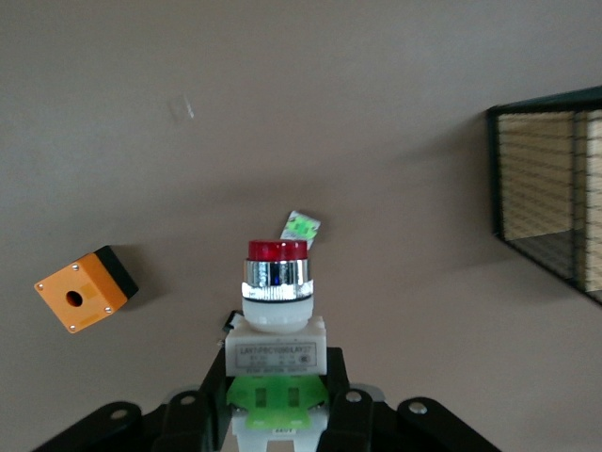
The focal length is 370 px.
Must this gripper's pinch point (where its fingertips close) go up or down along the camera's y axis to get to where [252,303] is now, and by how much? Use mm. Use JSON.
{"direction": "up", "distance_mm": 34}

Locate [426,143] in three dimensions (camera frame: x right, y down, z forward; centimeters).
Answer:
(14.5, -10.3, 43.1)

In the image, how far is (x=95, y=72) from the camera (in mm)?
426

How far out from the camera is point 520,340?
50.2cm

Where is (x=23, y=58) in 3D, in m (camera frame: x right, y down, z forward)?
(-0.330, -0.201, 0.426)

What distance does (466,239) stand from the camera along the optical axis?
464mm

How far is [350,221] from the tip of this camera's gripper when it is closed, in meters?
0.317

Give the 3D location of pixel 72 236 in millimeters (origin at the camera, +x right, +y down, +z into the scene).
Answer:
(-314, 9, 491)

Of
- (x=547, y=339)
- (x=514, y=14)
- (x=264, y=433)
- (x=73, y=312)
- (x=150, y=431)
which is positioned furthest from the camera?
(x=547, y=339)

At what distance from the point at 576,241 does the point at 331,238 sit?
256mm

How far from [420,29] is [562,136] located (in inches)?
7.31

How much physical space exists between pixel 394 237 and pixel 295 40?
0.262 m

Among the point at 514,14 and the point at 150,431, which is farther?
the point at 514,14

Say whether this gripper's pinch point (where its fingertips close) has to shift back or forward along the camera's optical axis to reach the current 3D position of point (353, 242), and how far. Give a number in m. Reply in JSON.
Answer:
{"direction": "forward", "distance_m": 0.308}

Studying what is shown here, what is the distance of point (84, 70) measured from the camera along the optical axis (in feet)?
1.398

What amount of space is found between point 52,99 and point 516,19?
1.774ft

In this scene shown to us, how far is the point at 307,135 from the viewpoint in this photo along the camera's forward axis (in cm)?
43.6

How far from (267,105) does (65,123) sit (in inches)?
9.95

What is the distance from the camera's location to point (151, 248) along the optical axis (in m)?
0.489

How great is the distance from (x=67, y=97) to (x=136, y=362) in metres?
0.378

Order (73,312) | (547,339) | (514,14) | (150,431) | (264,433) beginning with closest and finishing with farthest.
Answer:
1. (150,431)
2. (264,433)
3. (514,14)
4. (73,312)
5. (547,339)

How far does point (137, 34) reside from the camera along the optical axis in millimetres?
412

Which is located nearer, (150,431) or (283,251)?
(150,431)

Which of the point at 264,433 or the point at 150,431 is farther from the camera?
the point at 264,433

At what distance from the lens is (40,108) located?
1.450 ft

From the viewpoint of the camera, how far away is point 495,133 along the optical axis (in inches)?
16.55

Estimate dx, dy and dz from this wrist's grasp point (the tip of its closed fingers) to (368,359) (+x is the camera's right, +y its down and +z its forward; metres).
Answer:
(0.103, 0.124, 0.360)
